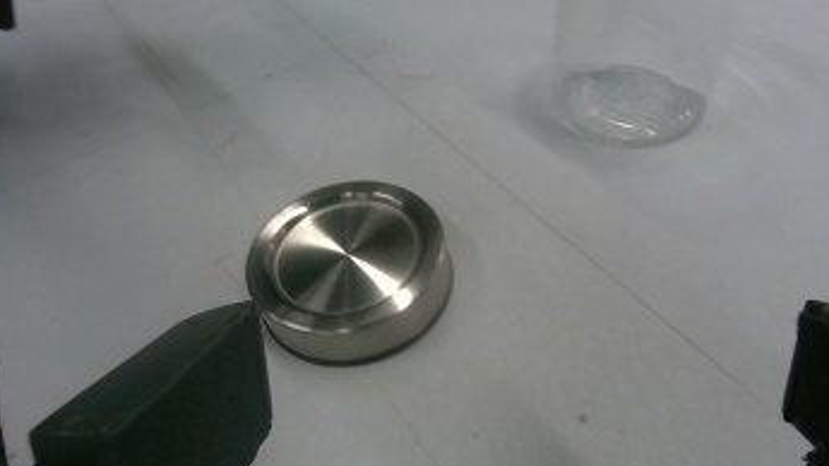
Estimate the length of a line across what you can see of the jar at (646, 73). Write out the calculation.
True size ≈ 8.4 cm
Edge pixels: (556, 73), (717, 73)
Size in the image = 717 - 556 = 161 px
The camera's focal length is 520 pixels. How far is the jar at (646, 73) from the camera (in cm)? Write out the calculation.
Depth = focal length · true size / size in the image = 520 · 8.4 / 161 = 27.1 cm
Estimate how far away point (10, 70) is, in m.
0.307
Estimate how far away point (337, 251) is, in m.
0.189
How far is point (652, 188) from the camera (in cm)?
22.4
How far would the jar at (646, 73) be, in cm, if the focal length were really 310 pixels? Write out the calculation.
Depth = focal length · true size / size in the image = 310 · 8.4 / 161 = 16.2 cm
